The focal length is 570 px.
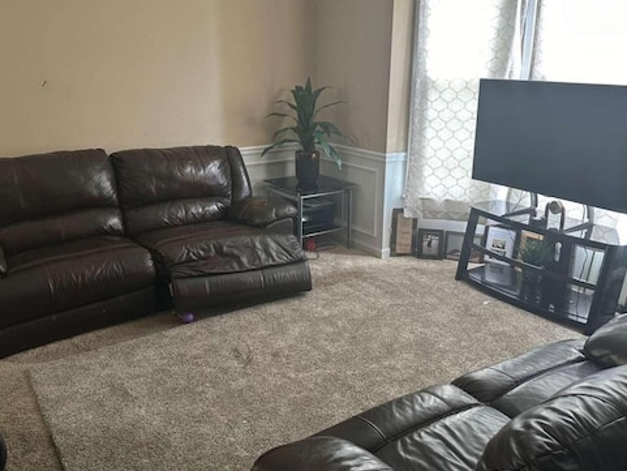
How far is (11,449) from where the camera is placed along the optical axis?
90.6 inches

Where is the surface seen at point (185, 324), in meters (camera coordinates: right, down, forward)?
(-0.75, 0.52, 3.38)

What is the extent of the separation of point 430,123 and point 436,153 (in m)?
0.24

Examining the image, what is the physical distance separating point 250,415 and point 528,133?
248cm

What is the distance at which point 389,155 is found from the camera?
4423 mm

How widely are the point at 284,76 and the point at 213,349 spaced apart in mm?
2630

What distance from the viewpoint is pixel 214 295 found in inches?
133

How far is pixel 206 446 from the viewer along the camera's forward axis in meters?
2.32

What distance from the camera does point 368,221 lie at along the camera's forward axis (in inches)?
185

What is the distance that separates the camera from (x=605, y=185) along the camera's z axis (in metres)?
3.29

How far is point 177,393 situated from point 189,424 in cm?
26

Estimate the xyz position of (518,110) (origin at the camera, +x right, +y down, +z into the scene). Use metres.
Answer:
(1.34, -0.82, 3.70)

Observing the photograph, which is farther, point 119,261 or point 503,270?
point 503,270

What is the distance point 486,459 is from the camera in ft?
3.46

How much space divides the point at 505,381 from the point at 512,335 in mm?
1383

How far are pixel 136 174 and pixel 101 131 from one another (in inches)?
20.4

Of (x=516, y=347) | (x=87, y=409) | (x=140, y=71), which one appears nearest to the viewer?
(x=87, y=409)

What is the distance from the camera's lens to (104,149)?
4.11 meters

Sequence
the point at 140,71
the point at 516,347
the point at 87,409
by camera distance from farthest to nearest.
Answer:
the point at 140,71 → the point at 516,347 → the point at 87,409

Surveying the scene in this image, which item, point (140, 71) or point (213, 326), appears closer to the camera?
point (213, 326)

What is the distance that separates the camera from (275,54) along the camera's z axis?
4709 mm

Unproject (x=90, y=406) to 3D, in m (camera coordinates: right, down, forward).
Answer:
(-0.99, 0.76, 2.56)

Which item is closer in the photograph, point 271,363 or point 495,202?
point 271,363
